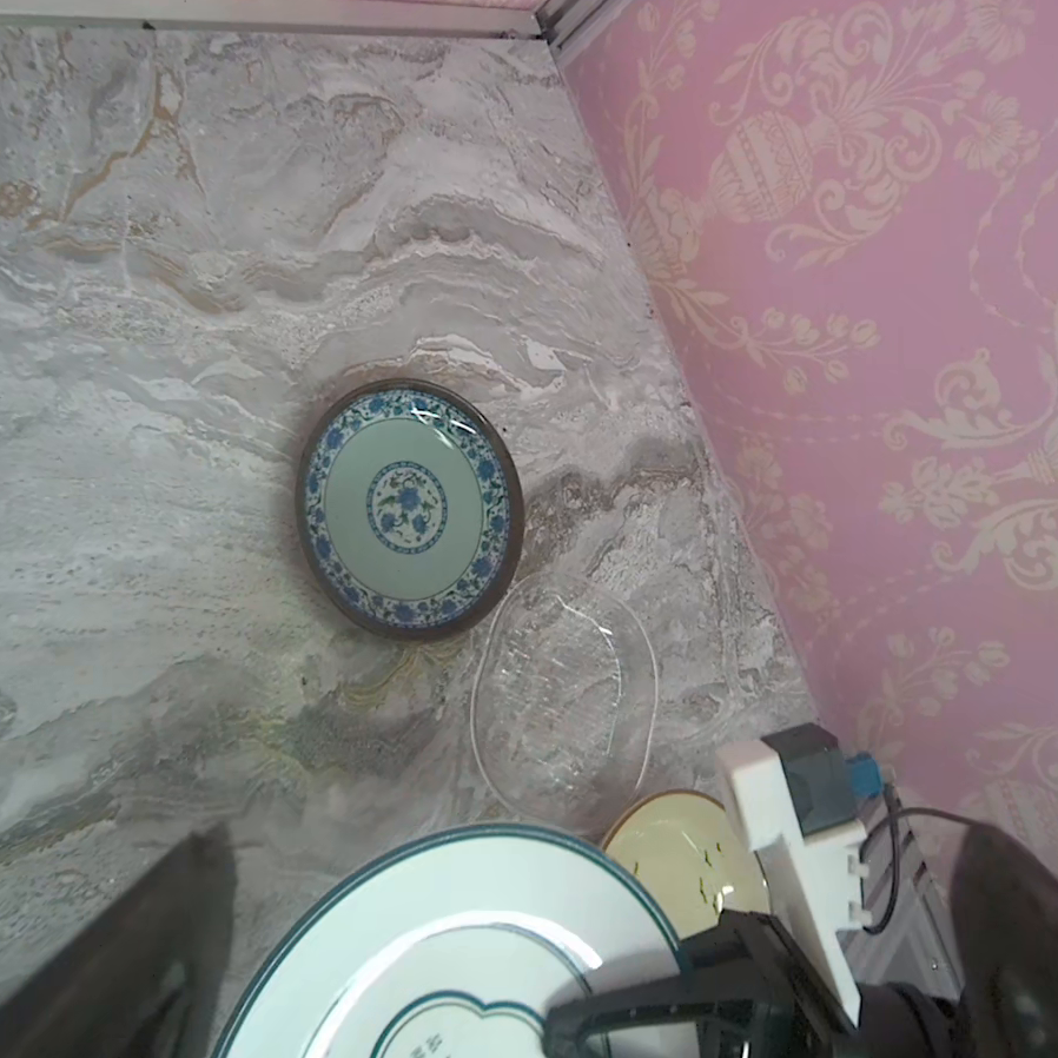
### the blue-patterned plate near (409, 496) broader than 0.2 meters
(Y/N)
N

### Which is closer to the camera if you compare the yellow plate near (676, 845) and the white plate near (402, 997)?
The white plate

### Please compute the straight-line distance between the white plate near (402, 997) and the blue-patterned plate near (409, 496). Measure in m.
0.269 meters

### How far away from the viewer does the blue-patterned plate near (409, 496) sit? Measure in m.
0.494 meters

